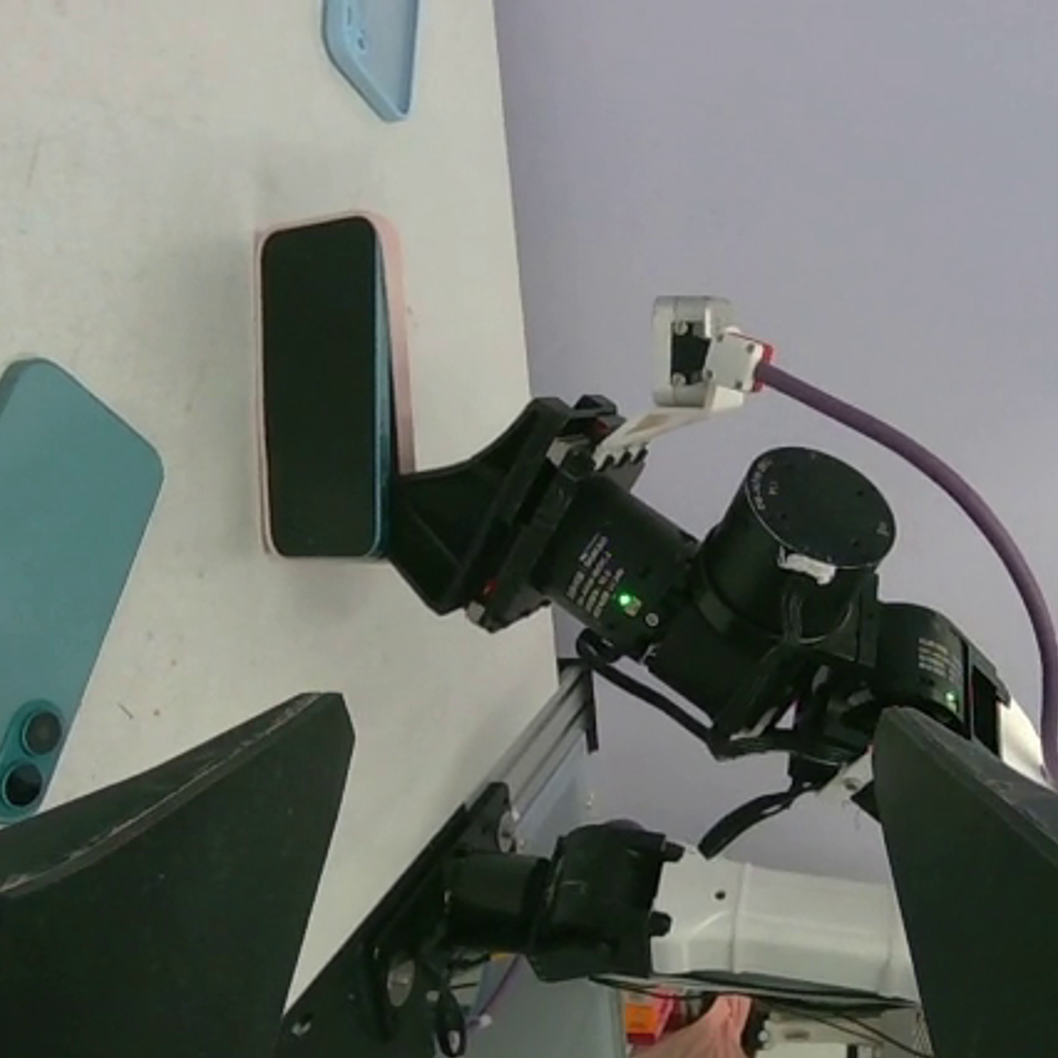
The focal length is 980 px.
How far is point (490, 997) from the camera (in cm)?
69.2
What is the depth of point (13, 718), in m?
0.313
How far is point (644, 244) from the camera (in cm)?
76.7
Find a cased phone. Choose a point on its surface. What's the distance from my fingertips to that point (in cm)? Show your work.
Where the fingertips would meet: pixel (607, 719), depth ≈ 14.9 cm
Cased phone: pixel (326, 383), depth ≈ 41.4 cm
Ahead = object depth − fingertip depth = 41.4 − 14.9 = 26.5 cm
Right of the fingertips ≈ -12.9 cm
Down from the fingertips ≈ -11.2 cm
Total distance = √(ahead² + right² + down²) = √(26.5² + (-12.9)² + (-11.2)²) = 31.5 cm
